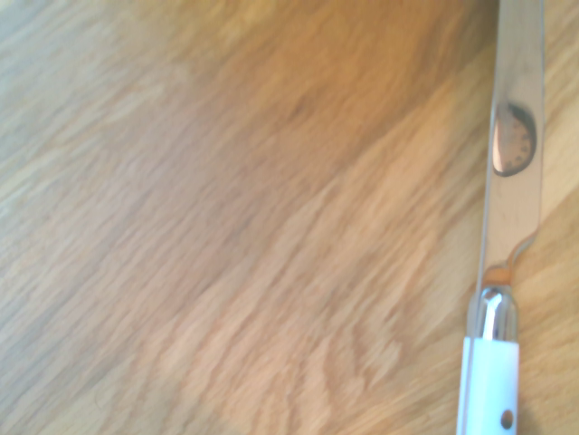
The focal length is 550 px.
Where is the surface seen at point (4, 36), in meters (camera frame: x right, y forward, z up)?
(-0.079, 0.153, 0.049)

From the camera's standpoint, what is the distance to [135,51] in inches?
6.11

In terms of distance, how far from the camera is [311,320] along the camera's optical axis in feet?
0.48

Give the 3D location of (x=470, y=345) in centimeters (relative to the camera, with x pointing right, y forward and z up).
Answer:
(4.8, 14.6, -3.5)

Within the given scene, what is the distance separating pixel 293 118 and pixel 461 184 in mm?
51

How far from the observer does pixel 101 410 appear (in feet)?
0.46

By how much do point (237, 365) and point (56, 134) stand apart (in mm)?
79

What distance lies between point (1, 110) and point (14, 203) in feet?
0.09

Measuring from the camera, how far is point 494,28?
0.17 m

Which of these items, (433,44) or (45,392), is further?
(433,44)

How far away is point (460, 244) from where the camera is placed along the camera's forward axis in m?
0.15

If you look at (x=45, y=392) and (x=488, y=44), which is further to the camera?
(x=488, y=44)

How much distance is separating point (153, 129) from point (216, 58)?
0.089 feet

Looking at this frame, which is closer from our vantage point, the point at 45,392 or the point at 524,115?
the point at 45,392

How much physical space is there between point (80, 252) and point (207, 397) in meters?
0.05

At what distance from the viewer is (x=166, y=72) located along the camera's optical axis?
0.508 ft

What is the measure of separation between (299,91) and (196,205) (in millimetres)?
44

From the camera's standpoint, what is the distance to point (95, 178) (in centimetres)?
14.9

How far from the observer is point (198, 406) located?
0.14 meters

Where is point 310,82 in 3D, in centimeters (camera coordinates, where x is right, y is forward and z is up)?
(0.6, 15.8, 3.7)

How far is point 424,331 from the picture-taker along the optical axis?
0.488 feet
